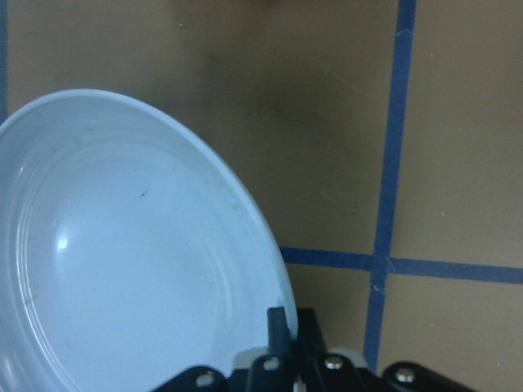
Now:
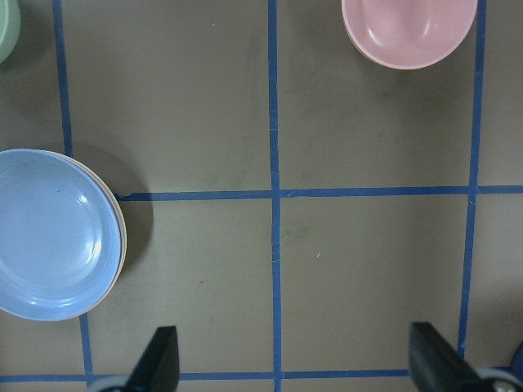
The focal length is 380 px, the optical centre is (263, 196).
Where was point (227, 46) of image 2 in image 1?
out of view
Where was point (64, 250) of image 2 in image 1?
out of view
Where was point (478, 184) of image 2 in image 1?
[391, 253]
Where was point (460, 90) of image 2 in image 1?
[366, 61]
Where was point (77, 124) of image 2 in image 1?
out of view
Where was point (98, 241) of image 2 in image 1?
out of view
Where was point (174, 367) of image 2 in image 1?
on the gripper
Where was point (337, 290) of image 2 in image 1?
out of view
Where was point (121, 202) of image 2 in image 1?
out of view
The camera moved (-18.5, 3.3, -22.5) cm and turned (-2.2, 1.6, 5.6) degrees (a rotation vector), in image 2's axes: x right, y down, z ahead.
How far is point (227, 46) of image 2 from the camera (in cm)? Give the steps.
Same point in image 1: out of view, so can't triangulate
Depth by eye ≈ 43.7 cm
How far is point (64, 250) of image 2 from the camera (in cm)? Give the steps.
Same point in image 1: out of view, so can't triangulate
Depth by eye ≈ 46.7 cm
